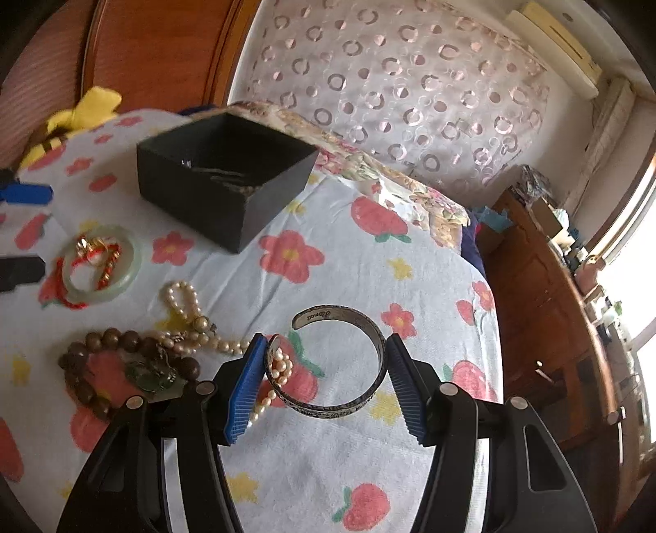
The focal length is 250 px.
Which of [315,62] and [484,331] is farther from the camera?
[315,62]

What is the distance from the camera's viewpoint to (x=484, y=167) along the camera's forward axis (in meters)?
1.577

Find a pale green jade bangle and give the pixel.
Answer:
(103, 263)

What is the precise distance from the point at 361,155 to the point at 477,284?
108.1 cm

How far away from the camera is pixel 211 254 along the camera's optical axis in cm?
18.1

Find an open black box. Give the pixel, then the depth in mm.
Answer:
(226, 172), 242 mm

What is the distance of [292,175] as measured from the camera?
20.4 cm

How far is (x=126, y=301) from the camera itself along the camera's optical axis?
130 mm

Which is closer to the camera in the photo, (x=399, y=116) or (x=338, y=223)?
(x=338, y=223)

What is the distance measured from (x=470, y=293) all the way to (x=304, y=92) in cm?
205.1

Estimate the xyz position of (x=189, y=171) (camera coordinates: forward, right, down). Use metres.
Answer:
(0.149, -0.098, -0.074)

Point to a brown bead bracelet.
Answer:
[123, 365]

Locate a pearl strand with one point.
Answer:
(193, 324)

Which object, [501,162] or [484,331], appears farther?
[501,162]

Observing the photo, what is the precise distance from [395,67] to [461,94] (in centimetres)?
52.5

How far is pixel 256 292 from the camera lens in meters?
0.176

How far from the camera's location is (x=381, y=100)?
1539mm

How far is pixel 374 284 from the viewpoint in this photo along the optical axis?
225 millimetres

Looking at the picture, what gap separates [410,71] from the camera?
4.283 feet

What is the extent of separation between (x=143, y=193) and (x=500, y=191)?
2.279 meters

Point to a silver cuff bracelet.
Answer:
(349, 394)

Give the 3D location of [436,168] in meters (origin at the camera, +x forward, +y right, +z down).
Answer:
(1.749, 0.872, -0.858)
